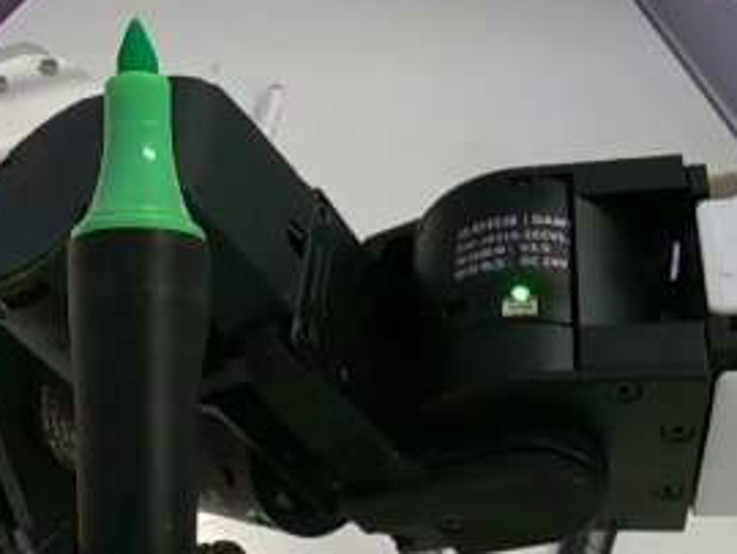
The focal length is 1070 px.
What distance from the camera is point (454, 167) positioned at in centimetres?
68.0

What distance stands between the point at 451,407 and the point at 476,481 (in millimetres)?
16

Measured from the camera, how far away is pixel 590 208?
25.6cm

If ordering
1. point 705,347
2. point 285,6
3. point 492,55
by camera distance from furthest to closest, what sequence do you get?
point 492,55
point 285,6
point 705,347

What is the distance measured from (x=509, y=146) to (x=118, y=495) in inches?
24.58

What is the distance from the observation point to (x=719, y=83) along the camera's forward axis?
934 mm

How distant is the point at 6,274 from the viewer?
0.21 meters

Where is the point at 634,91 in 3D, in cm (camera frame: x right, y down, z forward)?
(18.4, -12.8, 82.8)

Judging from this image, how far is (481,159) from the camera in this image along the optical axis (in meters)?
0.70

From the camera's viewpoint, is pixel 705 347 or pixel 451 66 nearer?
pixel 705 347

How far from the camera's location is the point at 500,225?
0.25m

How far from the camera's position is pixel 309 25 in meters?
0.70

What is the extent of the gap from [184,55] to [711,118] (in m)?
0.42

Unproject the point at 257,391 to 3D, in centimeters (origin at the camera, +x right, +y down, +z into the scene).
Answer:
(-2.5, 2.6, 24.2)

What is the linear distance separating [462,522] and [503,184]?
0.08m

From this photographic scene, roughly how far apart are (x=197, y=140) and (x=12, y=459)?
0.14 metres

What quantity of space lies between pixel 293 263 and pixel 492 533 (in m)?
0.07

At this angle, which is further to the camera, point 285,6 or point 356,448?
point 285,6

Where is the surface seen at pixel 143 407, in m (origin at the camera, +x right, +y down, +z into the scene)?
(-0.025, 0.014, 0.115)

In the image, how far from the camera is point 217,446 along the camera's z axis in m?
0.25

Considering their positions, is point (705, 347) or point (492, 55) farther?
point (492, 55)

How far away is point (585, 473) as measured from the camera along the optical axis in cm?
22.9

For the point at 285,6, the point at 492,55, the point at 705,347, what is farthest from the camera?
the point at 492,55
